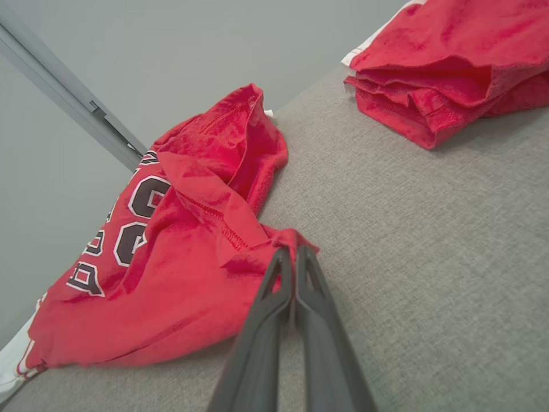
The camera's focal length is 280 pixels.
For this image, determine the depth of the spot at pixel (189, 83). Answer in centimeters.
62.9 cm, roughly.
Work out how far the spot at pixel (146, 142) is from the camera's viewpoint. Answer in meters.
Around 0.658 m.
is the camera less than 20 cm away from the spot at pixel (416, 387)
yes
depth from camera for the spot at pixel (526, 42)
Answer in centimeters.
13.3 cm from the camera.
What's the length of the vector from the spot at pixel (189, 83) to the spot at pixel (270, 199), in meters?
Approximately 0.515 m.
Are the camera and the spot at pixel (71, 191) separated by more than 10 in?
yes
